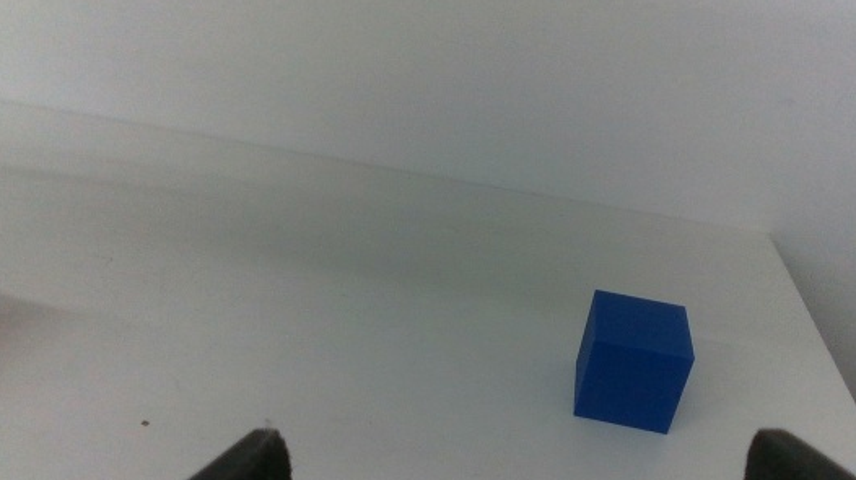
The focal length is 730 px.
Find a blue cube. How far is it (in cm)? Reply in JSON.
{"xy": [635, 360], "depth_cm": 35.8}
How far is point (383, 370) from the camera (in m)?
0.40
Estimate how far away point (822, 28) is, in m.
0.54
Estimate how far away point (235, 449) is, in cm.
10.8
